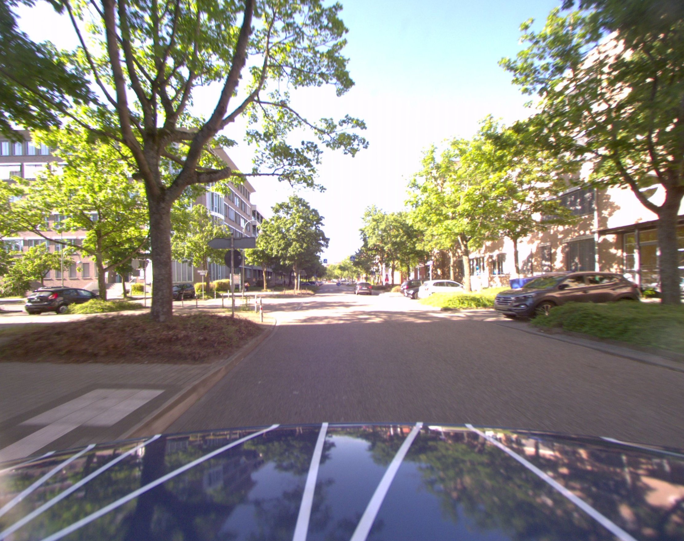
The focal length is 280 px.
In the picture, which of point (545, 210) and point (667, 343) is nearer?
point (667, 343)

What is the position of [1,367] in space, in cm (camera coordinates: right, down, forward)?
(-590, 167, 438)

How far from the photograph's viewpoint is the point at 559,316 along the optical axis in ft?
27.5

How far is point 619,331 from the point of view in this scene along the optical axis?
21.8ft

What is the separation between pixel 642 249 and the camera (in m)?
18.5

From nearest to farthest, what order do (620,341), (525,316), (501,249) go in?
(620,341)
(525,316)
(501,249)

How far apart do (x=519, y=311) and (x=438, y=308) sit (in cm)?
516

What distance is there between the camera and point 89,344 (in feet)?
16.2

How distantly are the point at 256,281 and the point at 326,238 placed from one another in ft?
115

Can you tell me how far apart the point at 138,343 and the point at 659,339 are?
10405 mm

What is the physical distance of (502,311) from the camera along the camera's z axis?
10.4m

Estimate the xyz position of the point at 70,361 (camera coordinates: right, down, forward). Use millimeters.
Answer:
(-4791, 1594, 4550)

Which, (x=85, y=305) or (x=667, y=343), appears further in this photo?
(x=85, y=305)

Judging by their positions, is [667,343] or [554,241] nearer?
[667,343]

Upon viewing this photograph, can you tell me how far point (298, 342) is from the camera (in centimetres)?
760

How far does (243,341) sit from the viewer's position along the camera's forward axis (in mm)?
6778

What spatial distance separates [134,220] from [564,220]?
25975 mm

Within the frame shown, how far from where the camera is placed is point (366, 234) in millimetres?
44067

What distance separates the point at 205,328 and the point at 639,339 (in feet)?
31.5

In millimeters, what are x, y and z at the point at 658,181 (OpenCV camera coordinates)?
(7403, -2074, 7162)

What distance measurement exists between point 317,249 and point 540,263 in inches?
976

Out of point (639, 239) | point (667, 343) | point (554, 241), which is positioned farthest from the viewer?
point (554, 241)

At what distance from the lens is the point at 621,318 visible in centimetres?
723
